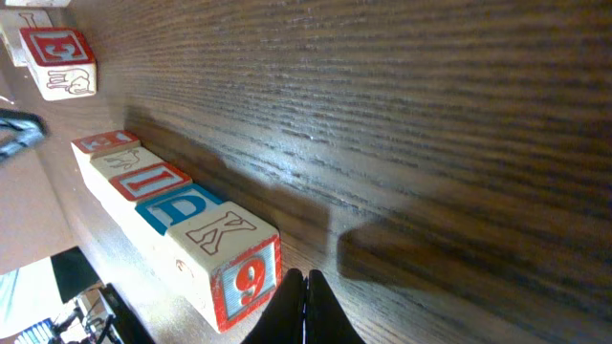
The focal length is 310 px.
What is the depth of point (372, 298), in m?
0.090
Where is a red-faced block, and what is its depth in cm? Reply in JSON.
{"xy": [60, 58], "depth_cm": 18.4}
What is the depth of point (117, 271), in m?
0.445
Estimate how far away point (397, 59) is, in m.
0.063
